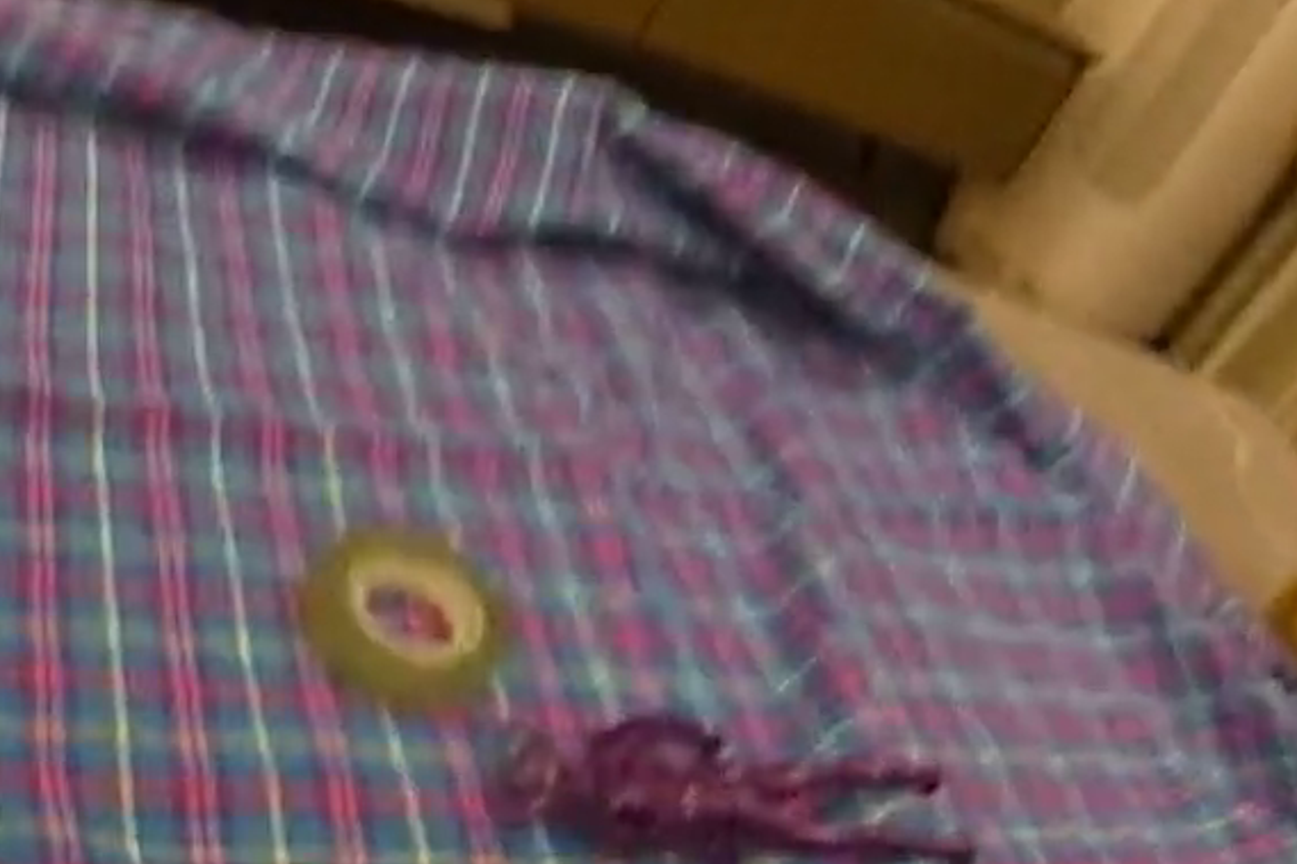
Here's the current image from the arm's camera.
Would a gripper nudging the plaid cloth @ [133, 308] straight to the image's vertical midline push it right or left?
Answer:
right
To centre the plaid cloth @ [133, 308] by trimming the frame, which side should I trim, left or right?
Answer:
right
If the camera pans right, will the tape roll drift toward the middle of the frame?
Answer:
no
